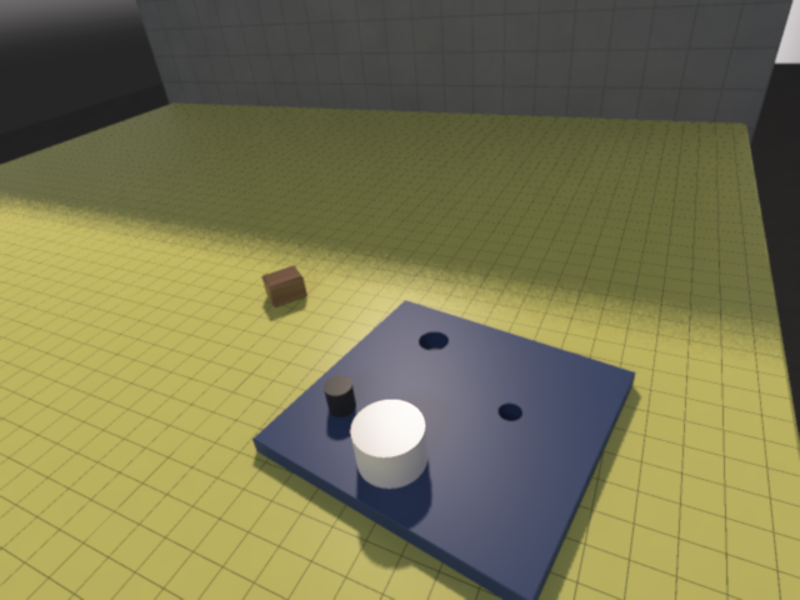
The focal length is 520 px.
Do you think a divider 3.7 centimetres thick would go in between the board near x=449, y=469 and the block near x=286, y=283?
Yep
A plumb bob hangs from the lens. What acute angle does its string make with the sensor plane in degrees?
34 degrees
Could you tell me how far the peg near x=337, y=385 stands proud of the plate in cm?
1.6 centimetres
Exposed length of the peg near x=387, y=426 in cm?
2.1 centimetres
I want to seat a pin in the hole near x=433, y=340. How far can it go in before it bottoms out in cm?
0.8 centimetres
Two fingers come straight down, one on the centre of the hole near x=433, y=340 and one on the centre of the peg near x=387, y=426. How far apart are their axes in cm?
8.8 centimetres
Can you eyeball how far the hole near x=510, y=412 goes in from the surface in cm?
0.8 centimetres
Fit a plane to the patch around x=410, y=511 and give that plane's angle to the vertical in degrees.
90 degrees
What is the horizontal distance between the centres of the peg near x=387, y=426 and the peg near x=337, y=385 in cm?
4.4 centimetres
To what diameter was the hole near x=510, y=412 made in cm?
1.2 centimetres
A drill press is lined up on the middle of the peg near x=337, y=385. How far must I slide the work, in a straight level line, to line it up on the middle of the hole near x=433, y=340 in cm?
7.1 centimetres
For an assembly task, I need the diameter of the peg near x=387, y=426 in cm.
3.3 centimetres
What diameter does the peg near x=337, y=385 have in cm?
1.5 centimetres
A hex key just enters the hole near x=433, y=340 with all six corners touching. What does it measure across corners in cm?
1.8 centimetres
